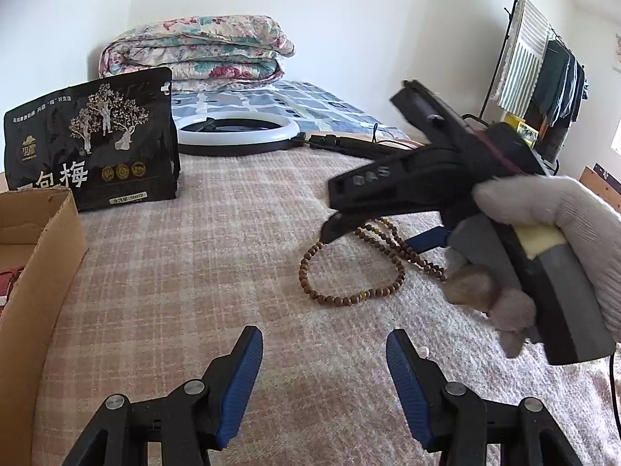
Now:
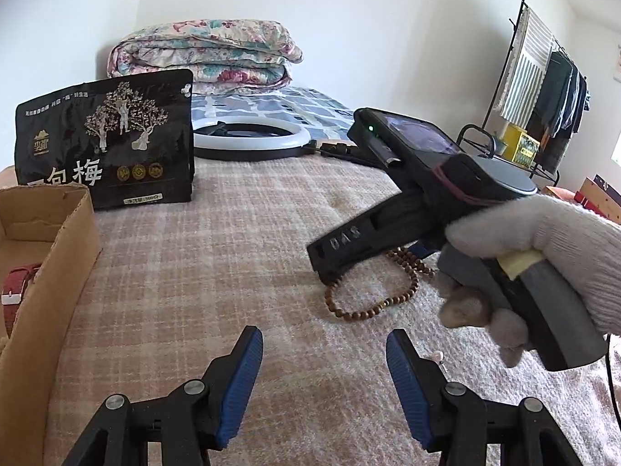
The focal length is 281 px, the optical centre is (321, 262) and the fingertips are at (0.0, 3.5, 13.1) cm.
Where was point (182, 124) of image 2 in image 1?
[162, 122]
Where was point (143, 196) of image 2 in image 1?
[128, 195]
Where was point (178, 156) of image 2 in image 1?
[160, 154]
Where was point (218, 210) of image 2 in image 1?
[202, 206]
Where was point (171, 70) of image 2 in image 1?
[155, 69]
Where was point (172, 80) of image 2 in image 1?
[152, 79]
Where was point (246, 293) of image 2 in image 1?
[224, 289]
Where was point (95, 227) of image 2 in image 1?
[81, 227]
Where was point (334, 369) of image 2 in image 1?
[311, 366]
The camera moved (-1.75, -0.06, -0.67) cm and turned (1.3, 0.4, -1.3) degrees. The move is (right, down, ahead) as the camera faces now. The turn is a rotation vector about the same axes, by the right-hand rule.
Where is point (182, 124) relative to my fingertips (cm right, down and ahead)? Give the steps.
Same point in image 1: (162, 122)
Lens distortion: too large to triangulate
Depth: about 23.0 cm
Right of the camera: about -13.9 cm
Down from the camera: about -13.7 cm
From the fingertips = (right, down, depth) - fingertips = (-13.9, -13.7, 23.0) - (0.0, 3.5, 13.1) = (-13.9, -17.2, 9.9) cm
Between the fingers? no
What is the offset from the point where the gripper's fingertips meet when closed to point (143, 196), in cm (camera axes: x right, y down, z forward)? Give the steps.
Same point in image 1: (128, 195)
Lens distortion: too large to triangulate
Depth: about 25.2 cm
Right of the camera: about -19.1 cm
Down from the camera: about -7.1 cm
From the fingertips = (right, down, depth) - fingertips = (-19.1, -7.1, 25.2) - (0.0, 3.5, 13.1) = (-19.1, -10.6, 12.1) cm
Between the fingers? no
